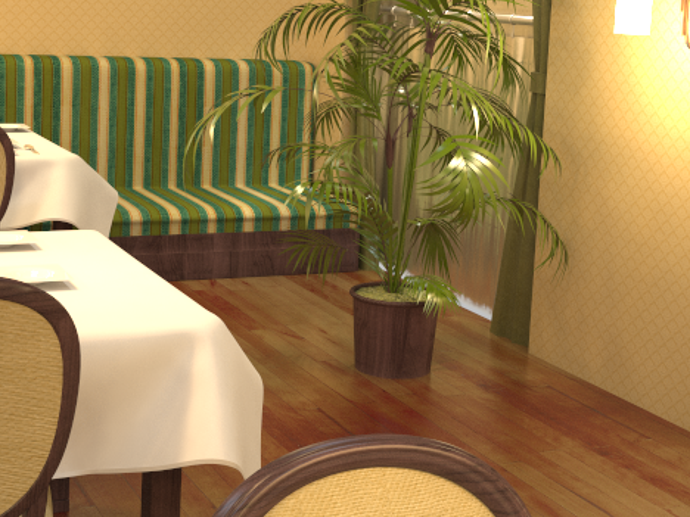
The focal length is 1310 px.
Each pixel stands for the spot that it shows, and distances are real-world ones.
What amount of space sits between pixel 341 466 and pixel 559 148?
12.6 ft

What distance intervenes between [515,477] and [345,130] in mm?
3229

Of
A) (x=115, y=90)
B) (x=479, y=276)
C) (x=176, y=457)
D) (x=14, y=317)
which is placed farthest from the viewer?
(x=115, y=90)

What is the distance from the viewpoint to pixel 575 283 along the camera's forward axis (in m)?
5.04

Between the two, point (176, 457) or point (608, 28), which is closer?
point (176, 457)

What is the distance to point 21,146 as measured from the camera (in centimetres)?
509

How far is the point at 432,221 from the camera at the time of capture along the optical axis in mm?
5216

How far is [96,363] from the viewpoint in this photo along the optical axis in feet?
8.17

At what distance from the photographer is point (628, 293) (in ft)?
15.6

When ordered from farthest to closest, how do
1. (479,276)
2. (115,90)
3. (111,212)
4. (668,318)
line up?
(115,90)
(479,276)
(111,212)
(668,318)

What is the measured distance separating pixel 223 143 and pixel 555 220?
2346 millimetres

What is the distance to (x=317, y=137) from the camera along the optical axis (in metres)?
7.14

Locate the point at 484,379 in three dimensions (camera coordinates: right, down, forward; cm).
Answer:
(52, 45, 497)

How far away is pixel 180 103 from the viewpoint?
6769 mm

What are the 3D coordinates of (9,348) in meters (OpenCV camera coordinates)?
(-0.55, 0.15, 2.13)

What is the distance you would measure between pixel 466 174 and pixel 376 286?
72 centimetres

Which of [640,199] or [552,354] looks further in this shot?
[552,354]

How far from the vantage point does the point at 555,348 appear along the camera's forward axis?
5.19 metres

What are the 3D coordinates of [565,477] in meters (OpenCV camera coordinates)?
(0.66, 0.65, 4.02)

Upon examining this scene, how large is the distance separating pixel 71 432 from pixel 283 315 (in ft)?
10.7

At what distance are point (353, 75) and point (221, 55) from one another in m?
2.32

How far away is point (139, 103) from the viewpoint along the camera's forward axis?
21.9ft

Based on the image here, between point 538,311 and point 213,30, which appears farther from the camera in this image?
point 213,30
